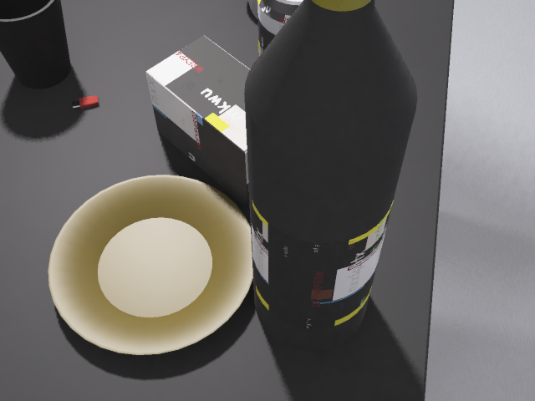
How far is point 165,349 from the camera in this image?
49.8 centimetres

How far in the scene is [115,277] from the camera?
1.793 feet

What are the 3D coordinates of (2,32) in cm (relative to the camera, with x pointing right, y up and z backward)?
(-23.3, 14.8, -60.2)

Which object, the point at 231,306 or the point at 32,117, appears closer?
the point at 231,306

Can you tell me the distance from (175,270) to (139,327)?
0.189ft

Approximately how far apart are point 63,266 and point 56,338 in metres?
0.056

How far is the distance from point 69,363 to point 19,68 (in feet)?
0.969

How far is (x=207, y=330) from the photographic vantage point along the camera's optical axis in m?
0.506

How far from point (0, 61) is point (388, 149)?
504mm

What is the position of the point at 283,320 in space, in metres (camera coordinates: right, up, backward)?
(0.012, -0.085, -0.483)

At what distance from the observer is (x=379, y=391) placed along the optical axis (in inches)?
19.53

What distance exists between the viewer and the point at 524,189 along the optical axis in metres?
1.681

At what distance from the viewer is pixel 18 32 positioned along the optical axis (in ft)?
1.974

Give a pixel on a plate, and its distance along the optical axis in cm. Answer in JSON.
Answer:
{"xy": [151, 265], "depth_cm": 55.3}

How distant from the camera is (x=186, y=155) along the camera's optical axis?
2.038 ft

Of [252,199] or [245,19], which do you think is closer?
[252,199]

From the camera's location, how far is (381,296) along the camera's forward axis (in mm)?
540

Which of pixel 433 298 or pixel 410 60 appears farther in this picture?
pixel 433 298
